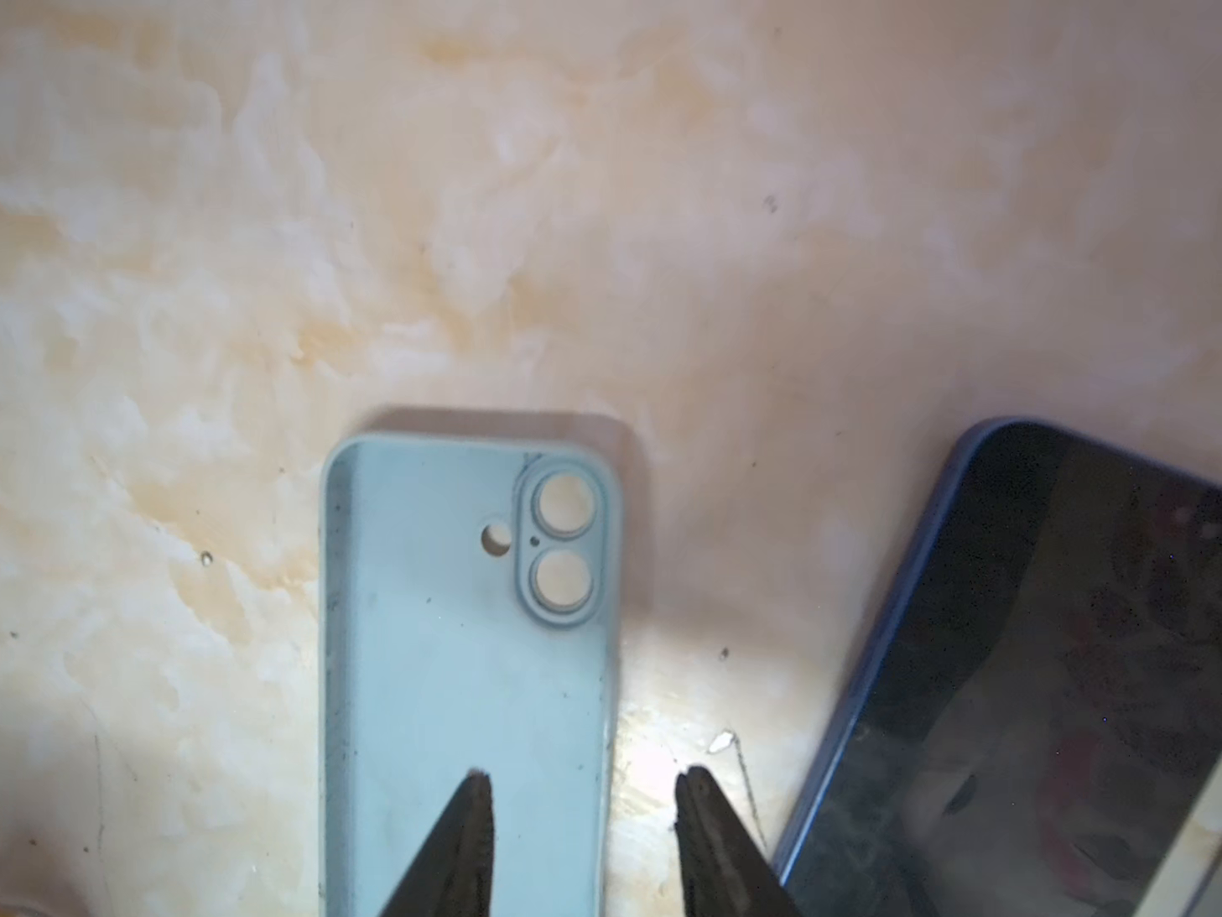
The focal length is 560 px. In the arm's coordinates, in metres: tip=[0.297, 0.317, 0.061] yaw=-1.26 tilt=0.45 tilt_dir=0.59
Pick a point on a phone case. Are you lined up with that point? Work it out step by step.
Phone case: at (469, 676)
Going straight down, the gripper lands at: (615, 693)
Offset right in the image ≈ -0.038 m
Offset up in the image ≈ 0.003 m
Image right, in the arm's axes = (cos(yaw), sin(yaw)) = (cos(-1.26), sin(-1.26)) = (0.306, -0.952)
Image up, in the arm's axes = (-sin(yaw), cos(yaw)) = (0.952, 0.306)
Move = offset right × image right + offset up × image up = -0.038 × (0.306, -0.952) + 0.003 × (0.952, 0.306) = (-0.009, 0.037) m
Target = tip + move = (0.297, 0.317) + (-0.009, 0.037) = (0.288, 0.354) m
Length of the move = √((-0.009)² + 0.037²) = 0.038 m
Lined up (within 0.02 m)? 0.038 ≥ 0.02, so no
